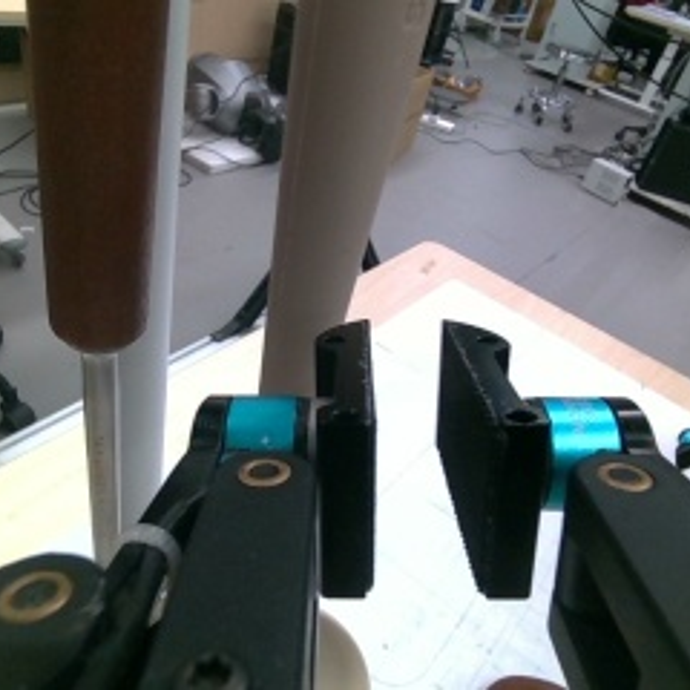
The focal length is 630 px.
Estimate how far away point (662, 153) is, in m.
2.945
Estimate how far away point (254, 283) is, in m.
1.825
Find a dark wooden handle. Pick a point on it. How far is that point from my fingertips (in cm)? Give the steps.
Where the fingertips would meet: at (398, 385), depth ≈ 11.4 cm
Dark wooden handle: at (96, 35), depth ≈ 7.8 cm
Ahead = object depth - fingertip depth = 7.8 - 11.4 = -3.6 cm
Right of the fingertips ≈ -4.1 cm
Down from the fingertips ≈ -4.6 cm
Total distance = √(ahead² + right² + down²) = √((-3.6)² + (-4.1)² + (-4.6)²) = 7.1 cm
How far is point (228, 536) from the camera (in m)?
0.060
